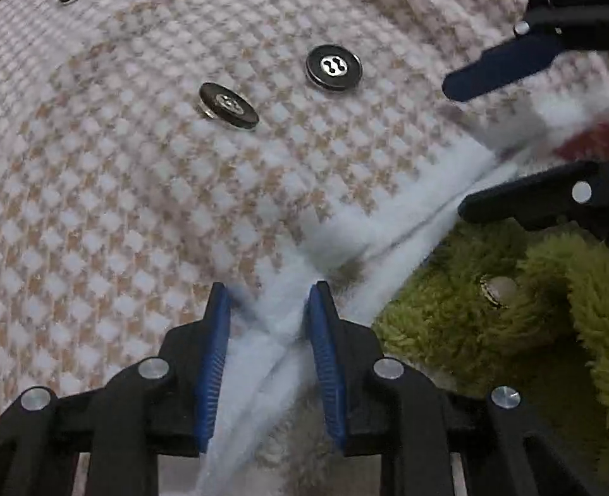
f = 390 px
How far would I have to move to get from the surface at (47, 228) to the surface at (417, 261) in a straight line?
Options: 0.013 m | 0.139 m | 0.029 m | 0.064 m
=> 0.139 m
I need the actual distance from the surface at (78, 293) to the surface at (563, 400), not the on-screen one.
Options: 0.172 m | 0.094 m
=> 0.172 m
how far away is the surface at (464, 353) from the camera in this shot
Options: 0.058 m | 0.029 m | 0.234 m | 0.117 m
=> 0.117 m
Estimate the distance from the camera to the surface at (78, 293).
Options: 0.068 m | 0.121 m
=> 0.121 m
